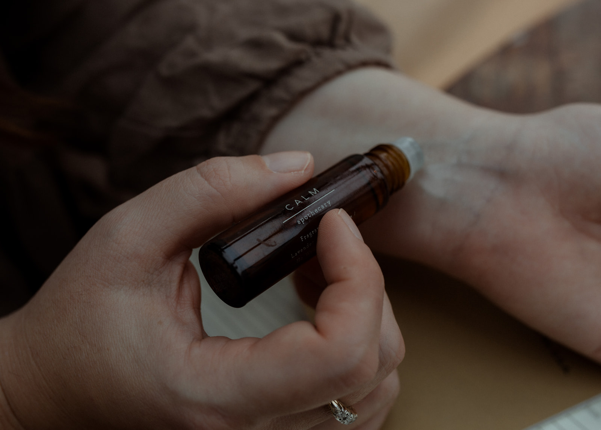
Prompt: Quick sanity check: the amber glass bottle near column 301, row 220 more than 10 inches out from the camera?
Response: nope

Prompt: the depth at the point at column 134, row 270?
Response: 15 centimetres

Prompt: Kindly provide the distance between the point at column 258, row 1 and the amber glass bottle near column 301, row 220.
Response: 11 centimetres

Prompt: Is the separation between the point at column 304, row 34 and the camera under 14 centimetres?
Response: nope

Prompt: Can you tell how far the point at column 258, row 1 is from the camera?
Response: 23 centimetres

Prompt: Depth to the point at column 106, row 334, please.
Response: 15 centimetres

